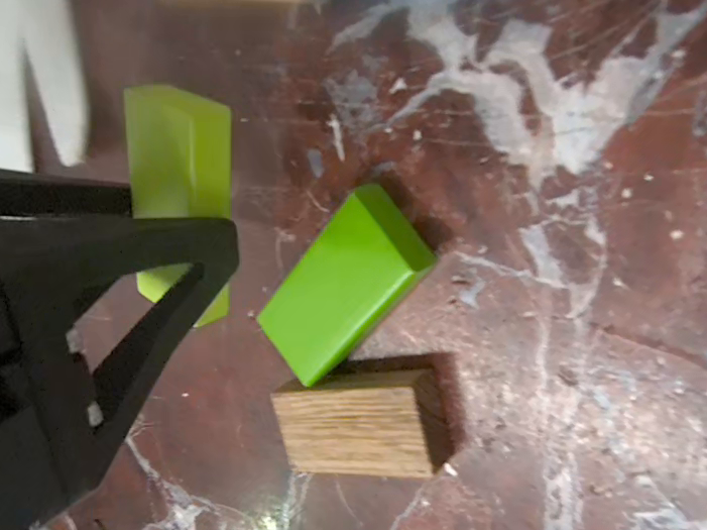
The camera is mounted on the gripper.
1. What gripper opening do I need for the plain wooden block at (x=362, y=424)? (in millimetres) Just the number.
32
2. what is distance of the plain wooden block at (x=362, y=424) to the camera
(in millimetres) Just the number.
223
